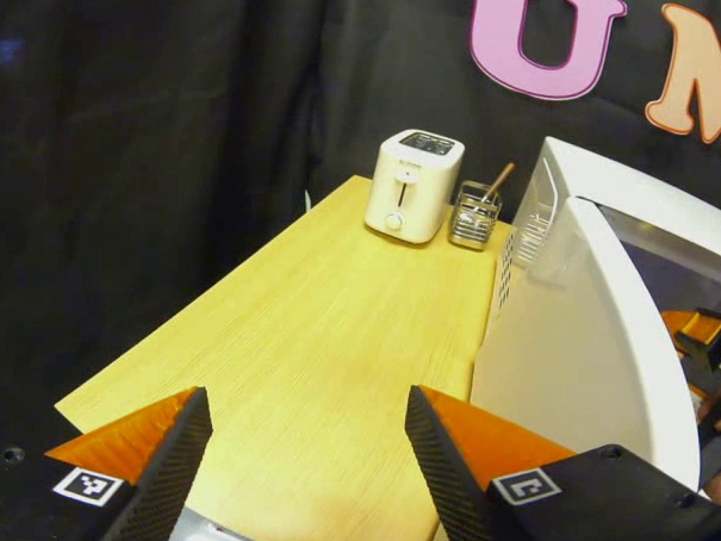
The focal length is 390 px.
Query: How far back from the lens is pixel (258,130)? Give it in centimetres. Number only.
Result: 70.4
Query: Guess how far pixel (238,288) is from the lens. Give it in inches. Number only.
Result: 17.5
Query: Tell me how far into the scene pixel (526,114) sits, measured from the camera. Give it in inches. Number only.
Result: 25.7
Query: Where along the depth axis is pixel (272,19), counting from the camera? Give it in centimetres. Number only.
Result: 56.6
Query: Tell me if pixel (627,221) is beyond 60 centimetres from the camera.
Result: nope
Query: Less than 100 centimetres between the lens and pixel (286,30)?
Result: yep
